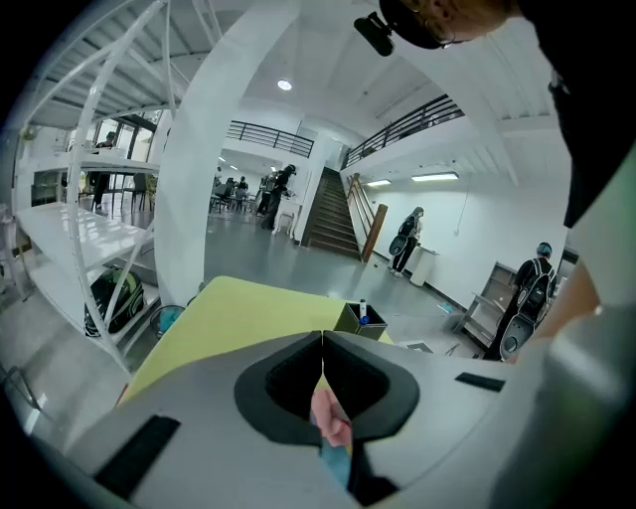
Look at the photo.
The distance between the camera and the spot at pixel (328, 279) comes out to 6.1 ft.
Measured point to point, the spot at pixel (452, 212) and the spot at pixel (328, 279) are 9.7 ft apart.
The camera sees the spot at pixel (452, 212) at a depth of 8.1 ft.
The distance from the camera to the spot at pixel (410, 184) is 11.4 ft.
The picture puts the spot at pixel (280, 295) at a depth of 1.6 ft.
